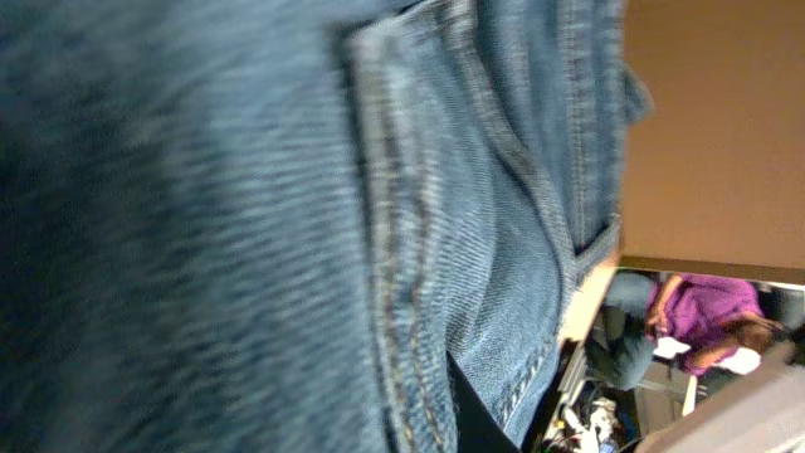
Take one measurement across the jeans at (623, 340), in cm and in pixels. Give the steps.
True size ~ 61.8 cm
Edge pixels: (607, 381), (648, 278)
Size in pixels = sqrt((648 - 607)**2 + (381 - 278)**2) = 111 px
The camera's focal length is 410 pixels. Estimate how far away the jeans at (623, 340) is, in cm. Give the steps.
Distance from the camera = focal length * true size / size in pixels = 410 * 61.8 / 111 = 228.3 cm
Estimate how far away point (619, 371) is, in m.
2.214
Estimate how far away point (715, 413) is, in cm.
39.0
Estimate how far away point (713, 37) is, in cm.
64.8
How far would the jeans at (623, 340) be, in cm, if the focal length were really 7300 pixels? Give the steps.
Distance from the camera = focal length * true size / size in pixels = 7300 * 61.8 / 111 = 4064.3 cm
